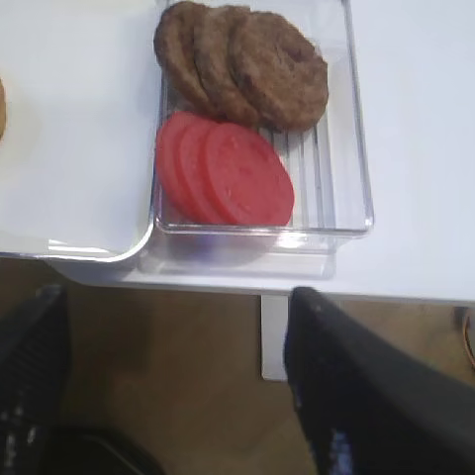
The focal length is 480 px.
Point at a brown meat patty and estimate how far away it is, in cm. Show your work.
Location: (278, 69)
Edges: (237, 23), (319, 117)
Apparent size = √((319 − 237)² + (117 − 23)²) = 125 px
Real size ≈ 8.8 cm
Depth = focal length × real size ÷ apparent size = 480 × 8.8 ÷ 125 = 33.8 cm
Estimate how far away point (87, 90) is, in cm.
37.7
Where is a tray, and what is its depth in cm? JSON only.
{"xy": [324, 158], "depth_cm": 36.2}
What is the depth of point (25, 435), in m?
0.093
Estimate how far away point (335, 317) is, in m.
0.100
